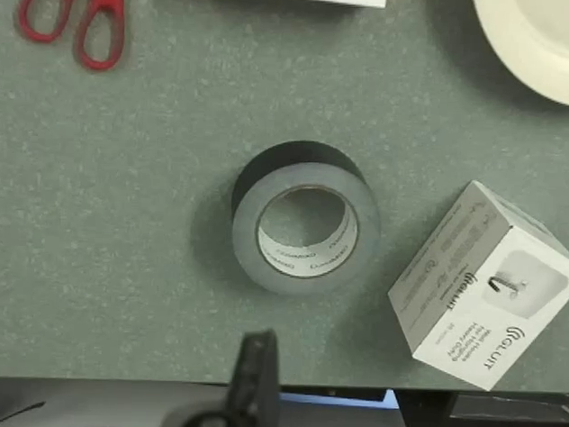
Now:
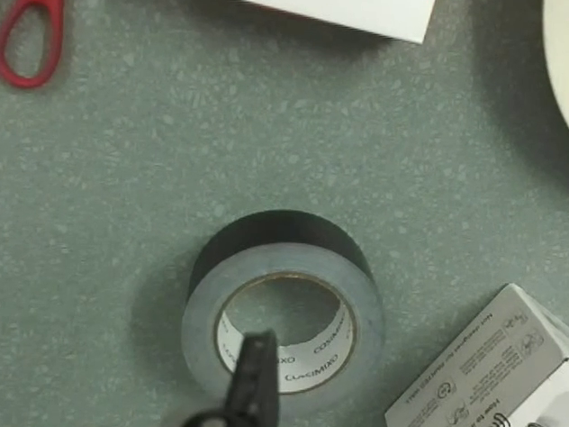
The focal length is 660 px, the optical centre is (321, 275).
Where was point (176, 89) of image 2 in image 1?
[209, 58]
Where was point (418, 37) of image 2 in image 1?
[381, 3]
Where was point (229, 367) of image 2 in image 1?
[269, 262]
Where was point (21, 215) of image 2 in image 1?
[103, 165]
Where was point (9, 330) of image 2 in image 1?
[101, 253]
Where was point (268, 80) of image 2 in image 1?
[275, 44]
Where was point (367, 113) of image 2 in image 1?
[351, 60]
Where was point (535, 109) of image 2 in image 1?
[477, 44]
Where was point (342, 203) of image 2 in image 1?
[339, 131]
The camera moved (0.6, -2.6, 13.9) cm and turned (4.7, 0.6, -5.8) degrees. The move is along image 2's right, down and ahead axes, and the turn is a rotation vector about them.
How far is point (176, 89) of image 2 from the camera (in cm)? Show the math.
Match in image 1: (209, 58)
Lens distortion: small
Corrected for the turn = (209, 58) rotated by (-4.7, -0.6, 5.8) degrees = (224, 106)
Shift in x = 224 - 176 = 48 px
Pixels from centre = 224 - 321 = -97 px
Depth = (focal length · move right - pixels from centre · move ahead) / shift = (660 · 0.6 - (-97) · 13.9) / 48 = (396 - (-1348.3)) / 48 = 1744.3 / 48 = 36.3 cm
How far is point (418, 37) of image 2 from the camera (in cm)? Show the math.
Match in image 1: (381, 3)
Lens distortion: small
Corrected for the turn = (381, 3) rotated by (-4.7, -0.6, 5.8) degrees = (396, 71)
Shift in y = 71 - 37 = 34 px
Pixels from centre = 71 - 275 = -204 px
Depth = (focal length · move down - pixels from centre · move ahead) / shift = (660 · (-2.6) - (-204) · 13.9) / 34 = (-1716 - (-2835.6)) / 34 = 1119.6 / 34 = 32.9 cm
